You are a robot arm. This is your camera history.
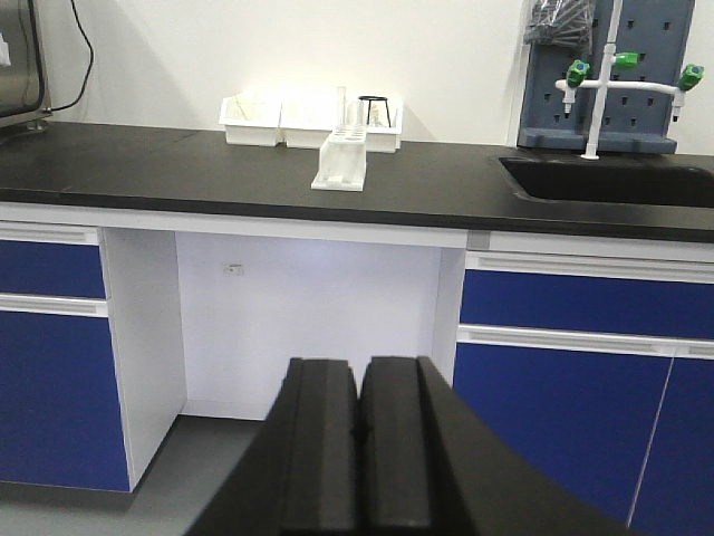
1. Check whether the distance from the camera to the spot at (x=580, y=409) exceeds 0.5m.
Yes
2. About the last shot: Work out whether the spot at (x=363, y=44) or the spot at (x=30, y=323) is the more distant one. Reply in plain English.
That would be the spot at (x=363, y=44).
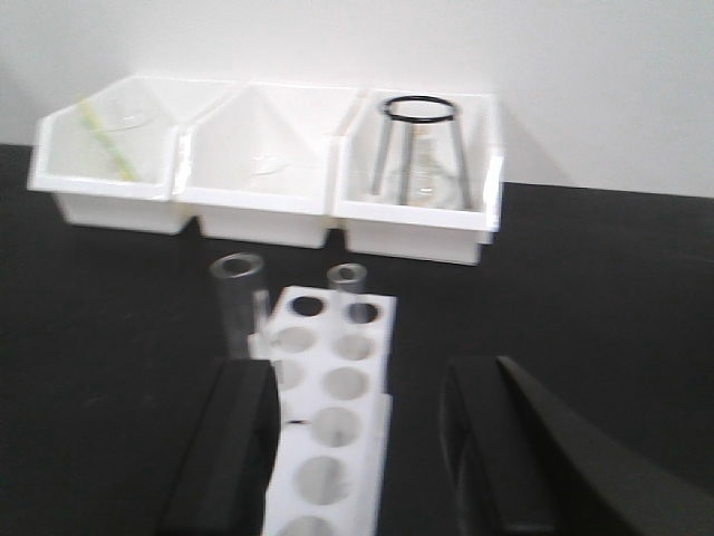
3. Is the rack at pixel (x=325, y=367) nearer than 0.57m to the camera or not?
Yes
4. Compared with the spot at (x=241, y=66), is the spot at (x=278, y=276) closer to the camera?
Yes
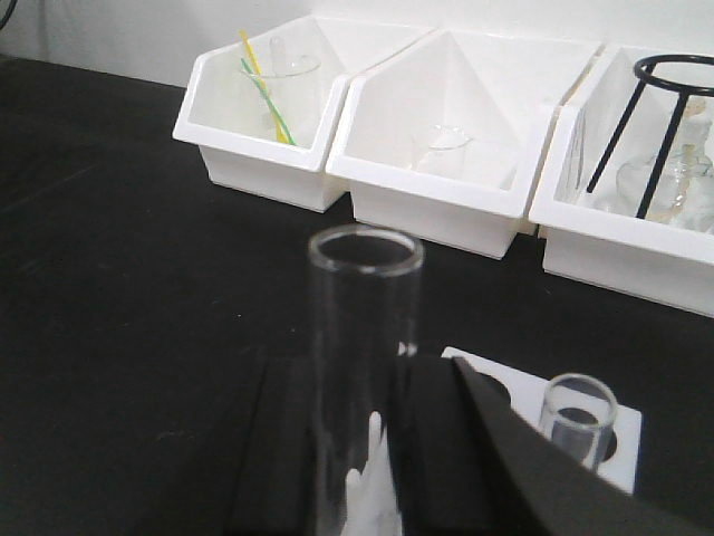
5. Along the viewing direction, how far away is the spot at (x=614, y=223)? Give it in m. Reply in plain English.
Estimated at 0.344m.
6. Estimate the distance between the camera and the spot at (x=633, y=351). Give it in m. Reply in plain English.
Roughly 0.339m.
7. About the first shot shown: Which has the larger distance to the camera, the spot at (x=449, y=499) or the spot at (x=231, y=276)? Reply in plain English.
The spot at (x=231, y=276) is the more distant one.
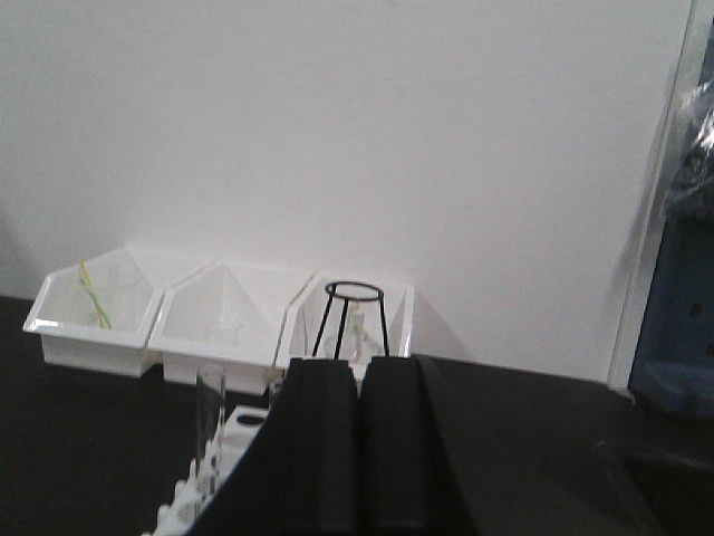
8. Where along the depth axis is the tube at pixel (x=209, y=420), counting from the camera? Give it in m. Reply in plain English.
It's roughly 0.354m from the lens.
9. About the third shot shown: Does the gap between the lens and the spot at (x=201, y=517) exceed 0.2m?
No
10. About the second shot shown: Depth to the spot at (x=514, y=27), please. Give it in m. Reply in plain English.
Depth: 0.629m.
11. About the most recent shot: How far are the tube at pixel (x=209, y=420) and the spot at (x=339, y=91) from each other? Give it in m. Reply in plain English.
approx 0.572m
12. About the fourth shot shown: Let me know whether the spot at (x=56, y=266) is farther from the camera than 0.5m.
Yes
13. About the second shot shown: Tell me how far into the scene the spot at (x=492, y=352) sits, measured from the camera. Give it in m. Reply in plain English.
The camera is 0.444m from the spot at (x=492, y=352).
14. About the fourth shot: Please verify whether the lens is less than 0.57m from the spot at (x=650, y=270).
No
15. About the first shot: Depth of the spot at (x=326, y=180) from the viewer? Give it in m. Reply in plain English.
About 1.056m from the camera.
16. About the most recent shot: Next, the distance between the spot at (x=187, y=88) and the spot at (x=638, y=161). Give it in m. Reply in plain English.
Roughly 0.661m.
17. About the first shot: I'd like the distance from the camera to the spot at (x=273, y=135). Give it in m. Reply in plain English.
Its depth is about 1.436m.
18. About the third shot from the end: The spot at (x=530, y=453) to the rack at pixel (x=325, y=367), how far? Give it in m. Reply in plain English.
roughly 0.215m
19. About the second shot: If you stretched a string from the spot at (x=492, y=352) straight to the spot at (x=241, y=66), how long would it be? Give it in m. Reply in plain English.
Around 0.486m, point to point.
